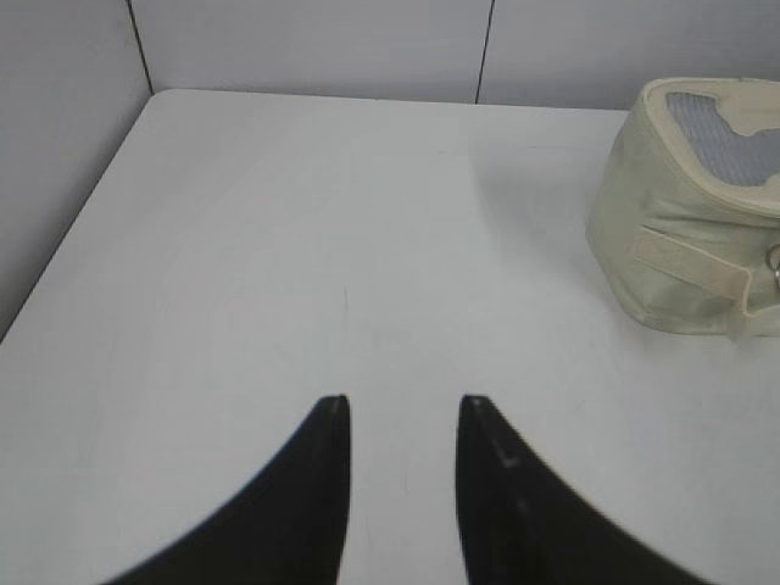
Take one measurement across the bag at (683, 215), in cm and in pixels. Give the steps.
Actual span ≈ 18.9 cm
Edges: (683, 79), (683, 333)
Apparent span = 333 - 79 = 254 px
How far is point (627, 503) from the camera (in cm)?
37.3
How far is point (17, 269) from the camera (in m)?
0.476
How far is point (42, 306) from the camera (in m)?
0.458
